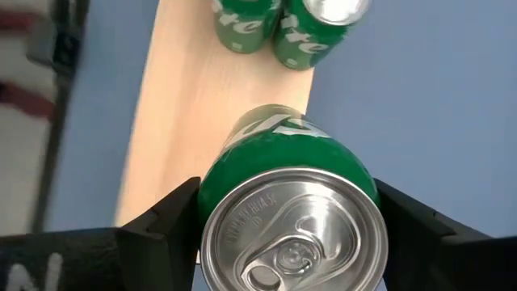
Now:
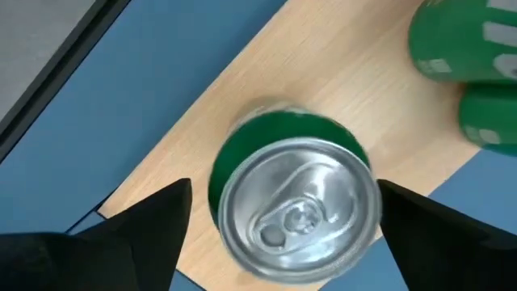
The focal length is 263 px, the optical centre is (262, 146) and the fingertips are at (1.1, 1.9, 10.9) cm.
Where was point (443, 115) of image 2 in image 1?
[275, 65]
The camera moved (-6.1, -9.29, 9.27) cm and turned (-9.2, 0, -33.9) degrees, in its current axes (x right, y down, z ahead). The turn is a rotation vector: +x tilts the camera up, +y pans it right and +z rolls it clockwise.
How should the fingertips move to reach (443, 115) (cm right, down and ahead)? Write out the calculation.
Same point in image 1: (275, 65)
Lens distortion: small
With the camera's turn undone = (275, 65) rotated by (9.2, 0, 33.9) degrees = (334, 41)
Parallax in x = 334 - 443 = -109 px
Pixels from centre = 334 - 262 = 72 px
Depth = (focal length * move right - pixels from centre * move ahead) / parallax = (263 * (-6.1) - 72 * 9.27) / (-109) = (-1604.3 - 667.44) / (-109) = -2271.74 / (-109) = 20.8 cm
Right of the camera ≈ 14.5 cm
Down from the camera ≈ -2.5 cm
From the fingertips = (right, down, depth) - fingertips = (14.5, -2.5, 20.8) - (1.1, 1.9, 10.9) = (13.4, -4.4, 9.9) cm
Would closing now pinch that exact spot? no
